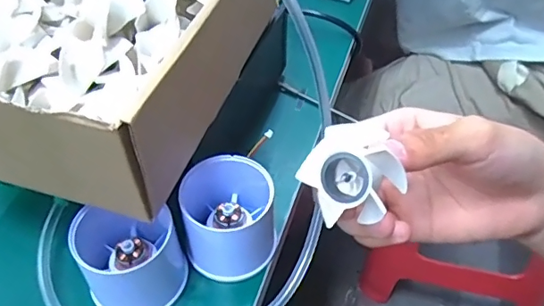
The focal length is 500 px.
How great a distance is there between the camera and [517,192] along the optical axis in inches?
9.60

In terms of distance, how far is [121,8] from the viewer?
0.842 feet

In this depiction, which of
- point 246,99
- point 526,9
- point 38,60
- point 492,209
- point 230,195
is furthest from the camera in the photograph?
point 526,9

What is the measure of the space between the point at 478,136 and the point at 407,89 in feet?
1.52

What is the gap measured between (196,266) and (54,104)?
12.0 centimetres

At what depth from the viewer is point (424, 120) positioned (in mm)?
254

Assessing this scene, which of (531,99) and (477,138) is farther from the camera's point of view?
(531,99)

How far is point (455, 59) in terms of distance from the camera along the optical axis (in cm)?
67.5

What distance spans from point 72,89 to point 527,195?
230 mm

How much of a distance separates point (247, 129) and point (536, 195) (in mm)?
226

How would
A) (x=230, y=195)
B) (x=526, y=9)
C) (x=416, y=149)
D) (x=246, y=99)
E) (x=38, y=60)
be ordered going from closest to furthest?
(x=416, y=149) → (x=38, y=60) → (x=230, y=195) → (x=246, y=99) → (x=526, y=9)

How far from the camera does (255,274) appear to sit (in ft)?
0.96

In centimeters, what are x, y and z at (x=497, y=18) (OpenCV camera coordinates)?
(27.6, -16.5, 61.6)

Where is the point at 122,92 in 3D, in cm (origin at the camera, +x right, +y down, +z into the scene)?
(-7.7, -3.2, 26.0)

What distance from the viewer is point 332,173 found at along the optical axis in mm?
227

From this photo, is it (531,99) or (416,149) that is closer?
(416,149)

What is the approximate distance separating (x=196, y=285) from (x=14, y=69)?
0.508 feet

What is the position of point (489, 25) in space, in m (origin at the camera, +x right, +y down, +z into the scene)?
(0.274, -0.161, 0.632)

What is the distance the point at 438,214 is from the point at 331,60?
24.0 cm

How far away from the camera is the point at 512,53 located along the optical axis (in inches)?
24.39

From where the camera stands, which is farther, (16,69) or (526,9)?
(526,9)

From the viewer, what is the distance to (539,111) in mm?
639

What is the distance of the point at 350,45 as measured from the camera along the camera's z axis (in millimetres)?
449
